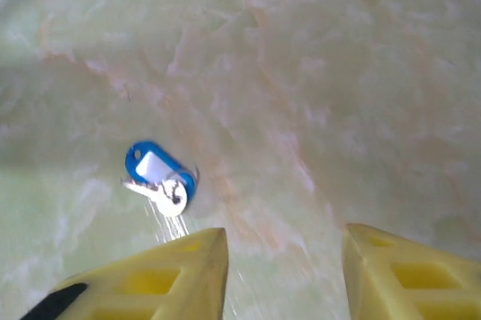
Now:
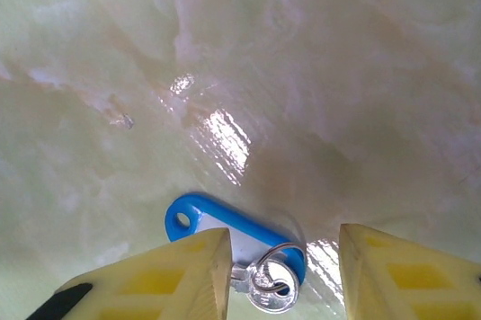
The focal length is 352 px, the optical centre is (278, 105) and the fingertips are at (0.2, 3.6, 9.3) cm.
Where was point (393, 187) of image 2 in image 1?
[249, 155]
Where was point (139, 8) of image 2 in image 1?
[158, 45]
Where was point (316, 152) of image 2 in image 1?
[218, 131]
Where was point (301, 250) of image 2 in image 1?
[194, 180]
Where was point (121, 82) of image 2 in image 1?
[134, 77]
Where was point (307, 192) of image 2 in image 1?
[207, 150]
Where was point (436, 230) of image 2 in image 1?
[264, 182]
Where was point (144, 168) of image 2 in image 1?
[126, 123]
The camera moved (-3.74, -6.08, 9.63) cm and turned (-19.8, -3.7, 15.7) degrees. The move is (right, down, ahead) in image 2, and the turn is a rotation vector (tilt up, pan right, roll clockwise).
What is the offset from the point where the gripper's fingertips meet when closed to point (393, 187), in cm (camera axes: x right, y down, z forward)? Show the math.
Match in image 1: (249, 155)
Lens distortion: small
Without the rotation = (249, 155) rotated by (19.8, 3.7, -15.7) degrees = (269, 36)
Disparity in y = 36 - 187 = -151 px
Pixels from centre = 36 - 105 = -69 px
Depth = (focal length * move down - pixels from centre * move ahead) / disparity = (352 * (-6.08) - (-69) * 9.63) / (-151) = (-2140.16 - (-664.47)) / (-151) = -1475.69 / (-151) = 9.8 cm
Right of the camera = (x - centre x) * depth / focal length = (393 - 278) * 9.8 / 352 = 3.2 cm
Down from the camera = (y - centre y) * depth / focal length = (187 - 105) * 9.8 / 352 = 2.3 cm
Offset = (right, down, depth) - fingertips = (3.2, 2.3, 9.8) - (0.2, 3.6, 9.3) = (3.0, -1.3, 0.5) cm
If I closed now, would that point be between the fingertips? maybe
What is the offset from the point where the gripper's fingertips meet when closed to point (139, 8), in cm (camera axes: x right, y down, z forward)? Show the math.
Match in image 1: (158, 45)
Lens distortion: small
Without the rotation = (158, 45) rotated by (19.8, 3.7, -15.7) degrees = (141, -52)
Disparity in y = -52 - 8 = -60 px
Pixels from centre = -52 - 105 = -157 px
Depth = (focal length * move down - pixels from centre * move ahead) / disparity = (352 * (-6.08) - (-157) * 9.63) / (-60) = (-2140.16 - (-1511.91)) / (-60) = -628.25 / (-60) = 10.5 cm
Right of the camera = (x - centre x) * depth / focal length = (139 - 278) * 10.5 / 352 = -4.1 cm
Down from the camera = (y - centre y) * depth / focal length = (8 - 105) * 10.5 / 352 = -2.9 cm
Offset = (right, down, depth) - fingertips = (-4.1, -2.9, 10.5) - (0.2, 3.6, 9.3) = (-4.3, -6.5, 1.2) cm
If I closed now, would that point be between the fingertips? no
